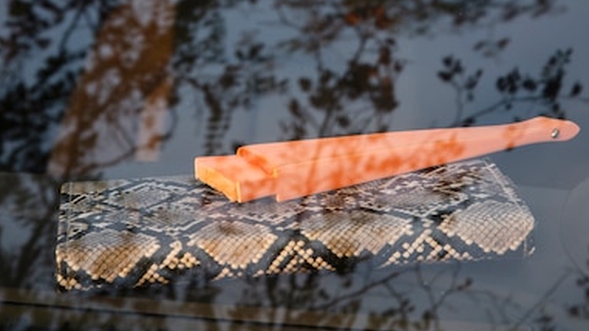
What's the overall length of the snakeskin print bag? -> 0.200 metres
I'd like the distance from the camera to the snakeskin print bag. -> 0.734 metres
